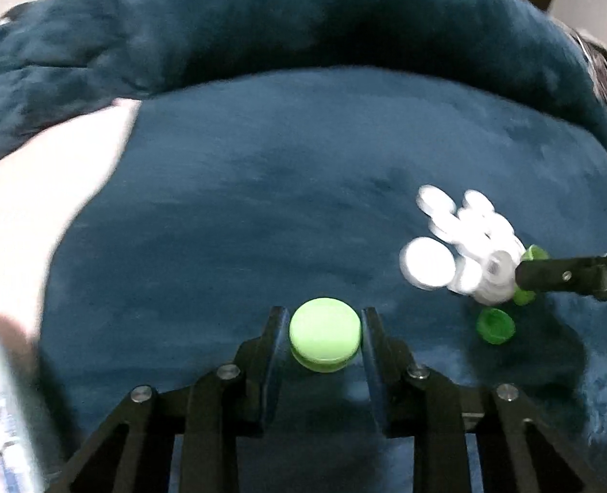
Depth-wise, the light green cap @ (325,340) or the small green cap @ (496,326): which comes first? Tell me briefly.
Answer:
The light green cap, it seems.
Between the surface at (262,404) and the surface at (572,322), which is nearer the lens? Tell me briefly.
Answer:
The surface at (262,404) is in front.
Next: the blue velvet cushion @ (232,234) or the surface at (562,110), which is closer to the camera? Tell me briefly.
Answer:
Pretty sure it's the blue velvet cushion @ (232,234).
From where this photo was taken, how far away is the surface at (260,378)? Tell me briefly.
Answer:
Roughly 79 millimeters from the viewpoint.
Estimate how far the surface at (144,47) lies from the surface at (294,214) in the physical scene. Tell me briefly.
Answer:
Roughly 351 millimeters.
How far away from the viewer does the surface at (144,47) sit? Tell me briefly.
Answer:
About 314 millimeters.
